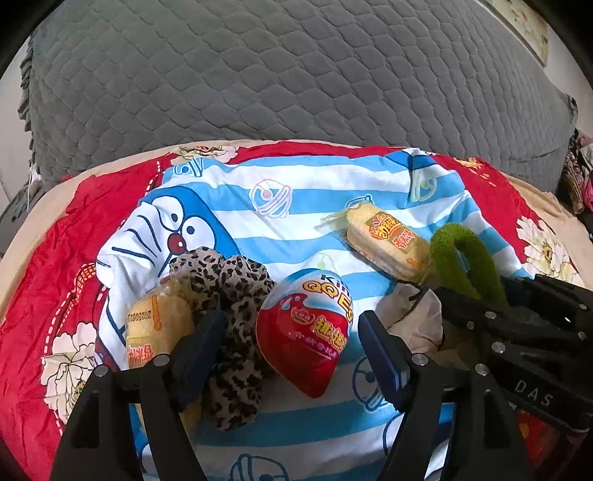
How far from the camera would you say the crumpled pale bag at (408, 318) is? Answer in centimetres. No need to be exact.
Somewhere near 11 centimetres.
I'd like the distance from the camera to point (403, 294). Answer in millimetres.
The depth is 140 millimetres.
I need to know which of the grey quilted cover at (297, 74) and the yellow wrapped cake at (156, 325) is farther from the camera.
The grey quilted cover, it's more distant.
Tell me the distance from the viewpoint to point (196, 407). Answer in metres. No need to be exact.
Roughly 0.09 metres from the viewpoint.
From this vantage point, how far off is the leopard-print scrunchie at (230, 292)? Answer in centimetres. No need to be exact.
Close to 14 centimetres.
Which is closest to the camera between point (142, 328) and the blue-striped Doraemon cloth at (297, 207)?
I'd say point (142, 328).
